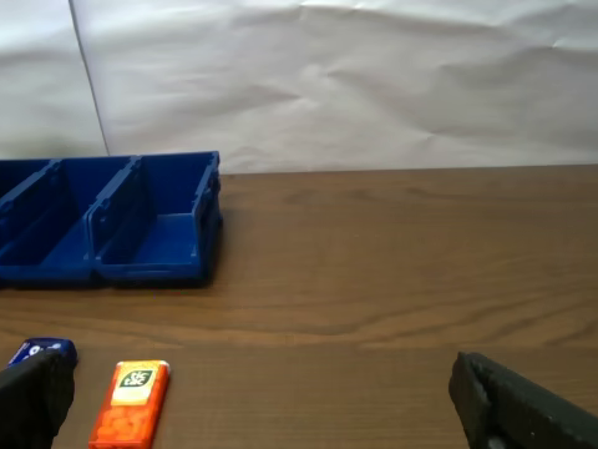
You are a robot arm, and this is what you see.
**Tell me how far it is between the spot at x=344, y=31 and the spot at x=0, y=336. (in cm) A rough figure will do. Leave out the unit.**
47

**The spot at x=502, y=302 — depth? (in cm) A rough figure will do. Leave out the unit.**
37

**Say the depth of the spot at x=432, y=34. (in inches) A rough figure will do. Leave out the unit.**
19

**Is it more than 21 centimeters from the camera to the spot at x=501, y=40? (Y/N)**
Y

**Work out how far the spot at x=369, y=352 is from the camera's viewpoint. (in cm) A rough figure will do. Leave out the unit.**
32

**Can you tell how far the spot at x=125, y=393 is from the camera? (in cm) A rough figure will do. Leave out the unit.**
27

